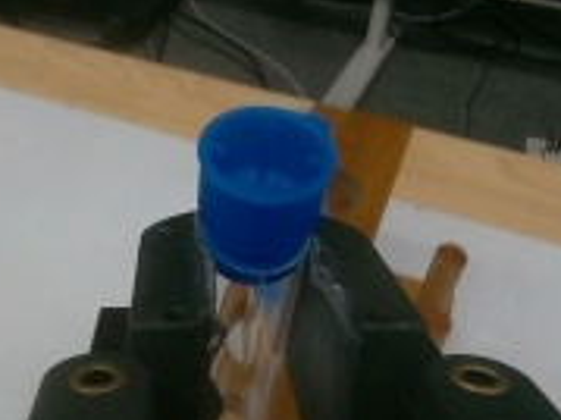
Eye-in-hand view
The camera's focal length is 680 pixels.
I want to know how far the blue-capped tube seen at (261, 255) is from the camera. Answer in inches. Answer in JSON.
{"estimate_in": 3.1}
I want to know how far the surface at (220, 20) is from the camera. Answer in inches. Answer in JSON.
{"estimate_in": 73.6}
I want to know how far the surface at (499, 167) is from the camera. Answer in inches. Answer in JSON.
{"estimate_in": 16.1}
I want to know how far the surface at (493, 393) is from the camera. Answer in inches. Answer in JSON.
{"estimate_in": 2.8}
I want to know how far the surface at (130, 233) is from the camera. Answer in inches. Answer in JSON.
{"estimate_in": 12.2}
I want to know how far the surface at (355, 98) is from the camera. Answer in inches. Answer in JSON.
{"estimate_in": 62.0}
